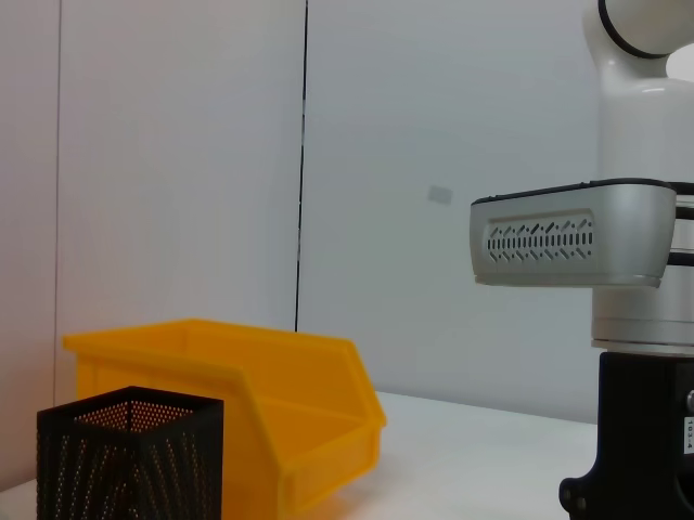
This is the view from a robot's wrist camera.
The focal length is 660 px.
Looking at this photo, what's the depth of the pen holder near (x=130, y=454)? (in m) It's about 0.322 meters away.
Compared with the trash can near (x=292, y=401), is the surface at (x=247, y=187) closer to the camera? No.
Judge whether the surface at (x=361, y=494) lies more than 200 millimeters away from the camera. Yes.
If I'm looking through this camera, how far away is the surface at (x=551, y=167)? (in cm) It's roughly 78.2 centimeters from the lens.
